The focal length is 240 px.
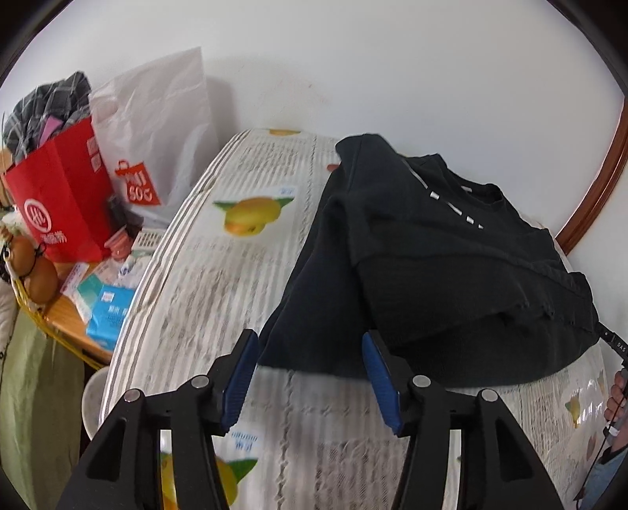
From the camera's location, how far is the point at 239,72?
0.315 m

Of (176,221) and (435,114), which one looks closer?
(176,221)

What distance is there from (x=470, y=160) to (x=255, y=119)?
440 millimetres

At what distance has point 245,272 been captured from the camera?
0.633 feet

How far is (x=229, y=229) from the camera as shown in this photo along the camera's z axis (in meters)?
0.218

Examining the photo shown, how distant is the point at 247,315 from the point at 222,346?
1.18 inches

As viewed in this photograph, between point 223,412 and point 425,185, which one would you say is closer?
point 223,412

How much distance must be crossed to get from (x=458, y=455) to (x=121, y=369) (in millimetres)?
264

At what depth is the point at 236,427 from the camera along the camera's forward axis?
0.385ft

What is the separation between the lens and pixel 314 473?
106mm

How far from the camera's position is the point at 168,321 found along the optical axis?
15.4 cm

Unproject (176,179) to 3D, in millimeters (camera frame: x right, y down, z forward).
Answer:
(-229, -130, 346)

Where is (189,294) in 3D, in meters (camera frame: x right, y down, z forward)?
(-0.099, 0.030, 0.171)

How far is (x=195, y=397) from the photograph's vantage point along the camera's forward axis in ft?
0.199

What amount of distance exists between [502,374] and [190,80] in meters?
0.530

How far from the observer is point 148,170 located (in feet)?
0.984

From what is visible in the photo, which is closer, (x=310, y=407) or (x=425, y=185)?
(x=310, y=407)

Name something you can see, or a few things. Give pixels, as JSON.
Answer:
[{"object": "black sweatshirt", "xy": [444, 275]}]
